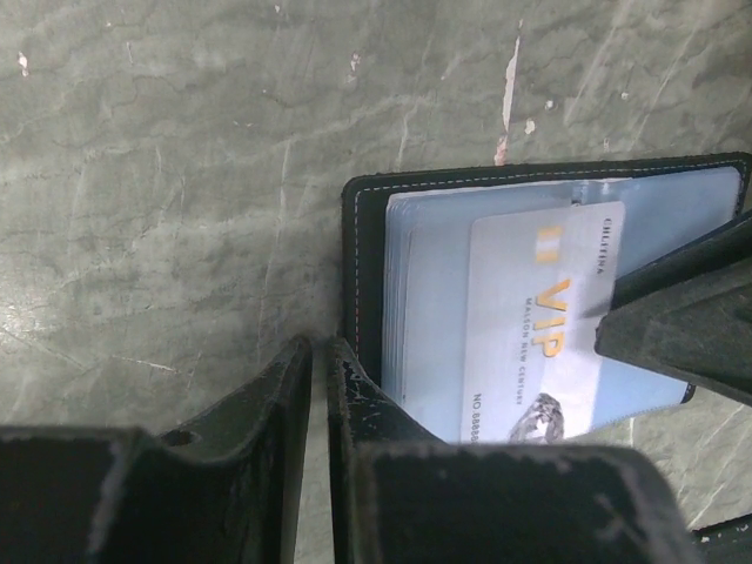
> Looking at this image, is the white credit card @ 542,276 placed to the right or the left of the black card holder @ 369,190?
Right.
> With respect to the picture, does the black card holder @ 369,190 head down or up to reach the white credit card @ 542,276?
Down.
